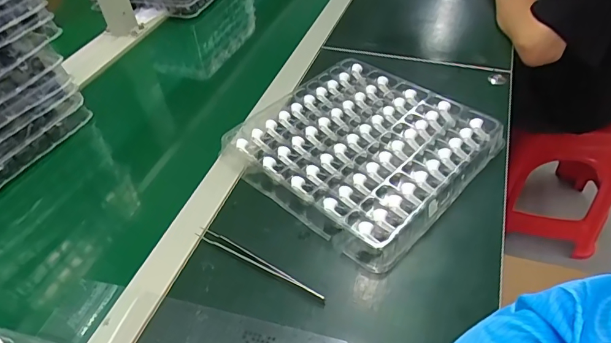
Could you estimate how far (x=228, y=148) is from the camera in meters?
0.533

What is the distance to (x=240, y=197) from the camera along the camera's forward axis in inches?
19.58

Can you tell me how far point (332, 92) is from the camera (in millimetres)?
602

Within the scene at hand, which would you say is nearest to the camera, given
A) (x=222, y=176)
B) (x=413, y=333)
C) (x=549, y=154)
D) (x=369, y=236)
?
(x=413, y=333)

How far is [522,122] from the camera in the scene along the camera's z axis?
0.968m

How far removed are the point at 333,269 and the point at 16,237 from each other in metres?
0.449

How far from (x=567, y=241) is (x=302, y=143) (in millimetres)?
1013

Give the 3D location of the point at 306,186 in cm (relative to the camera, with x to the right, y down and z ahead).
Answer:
(0.1, 1.7, 48.2)

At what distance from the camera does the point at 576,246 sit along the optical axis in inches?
47.12

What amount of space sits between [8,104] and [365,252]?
471 mm

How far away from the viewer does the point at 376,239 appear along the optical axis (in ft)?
1.403

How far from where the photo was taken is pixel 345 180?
484 millimetres

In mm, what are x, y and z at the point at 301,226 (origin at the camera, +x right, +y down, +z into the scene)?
(-4, 59, 467)

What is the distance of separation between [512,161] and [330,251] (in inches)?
31.08

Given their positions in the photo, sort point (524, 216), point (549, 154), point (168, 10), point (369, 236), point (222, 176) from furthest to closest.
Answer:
point (524, 216), point (549, 154), point (168, 10), point (222, 176), point (369, 236)

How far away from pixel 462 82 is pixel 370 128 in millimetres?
208

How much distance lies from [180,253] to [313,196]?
155 millimetres

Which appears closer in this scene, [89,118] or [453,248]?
[453,248]

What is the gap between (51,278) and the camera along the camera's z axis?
0.651 meters

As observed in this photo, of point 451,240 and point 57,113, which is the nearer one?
point 451,240

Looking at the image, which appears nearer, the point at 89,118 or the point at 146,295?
the point at 146,295

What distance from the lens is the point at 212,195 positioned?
1.643ft

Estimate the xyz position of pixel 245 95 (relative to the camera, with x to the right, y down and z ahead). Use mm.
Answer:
(-259, -331, 1874)
